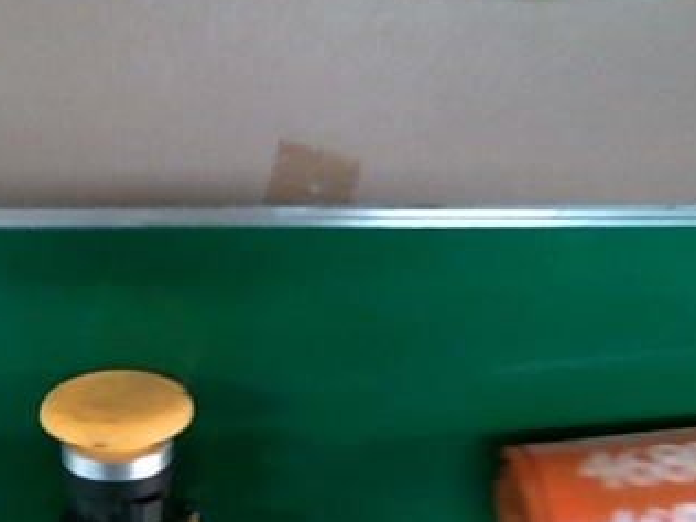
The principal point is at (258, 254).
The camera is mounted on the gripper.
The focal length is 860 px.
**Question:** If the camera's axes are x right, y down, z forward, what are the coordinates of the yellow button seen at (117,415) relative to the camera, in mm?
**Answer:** (-35, 40, 213)

